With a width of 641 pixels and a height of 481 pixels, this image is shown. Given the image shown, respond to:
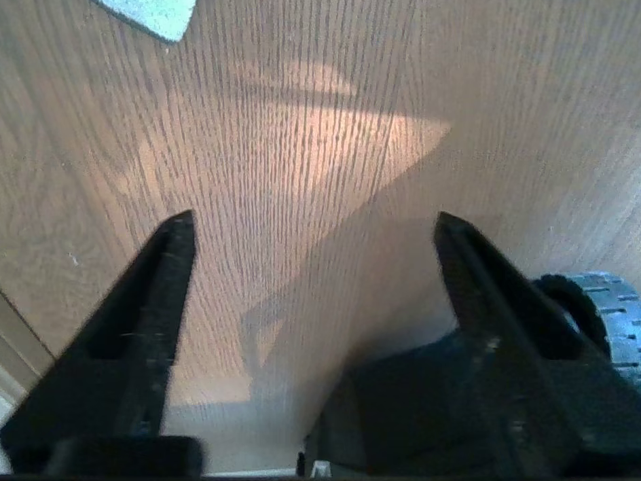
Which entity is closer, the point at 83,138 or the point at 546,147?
the point at 83,138

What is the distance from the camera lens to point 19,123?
0.944ft

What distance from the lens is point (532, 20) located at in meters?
0.295

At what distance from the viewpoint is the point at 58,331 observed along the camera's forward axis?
47.1 cm

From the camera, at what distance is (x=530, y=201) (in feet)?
1.379

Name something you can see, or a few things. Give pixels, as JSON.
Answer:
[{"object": "cloth", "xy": [149, 13]}]

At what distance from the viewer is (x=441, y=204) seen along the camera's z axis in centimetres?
40.7

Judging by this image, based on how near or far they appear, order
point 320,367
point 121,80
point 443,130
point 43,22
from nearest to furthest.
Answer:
1. point 43,22
2. point 121,80
3. point 443,130
4. point 320,367

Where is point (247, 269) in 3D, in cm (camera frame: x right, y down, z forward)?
(-7.3, 2.9, 43.6)

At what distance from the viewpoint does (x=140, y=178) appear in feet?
1.107

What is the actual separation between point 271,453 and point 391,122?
2.438 feet

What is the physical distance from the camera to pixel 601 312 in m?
0.423

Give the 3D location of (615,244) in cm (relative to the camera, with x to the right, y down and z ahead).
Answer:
(30.5, 0.5, 48.7)

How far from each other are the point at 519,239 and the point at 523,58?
19.8cm

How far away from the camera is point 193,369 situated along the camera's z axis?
57.3 cm

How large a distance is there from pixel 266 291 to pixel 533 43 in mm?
316

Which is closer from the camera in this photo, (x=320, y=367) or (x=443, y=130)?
(x=443, y=130)

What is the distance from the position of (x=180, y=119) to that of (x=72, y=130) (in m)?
0.077
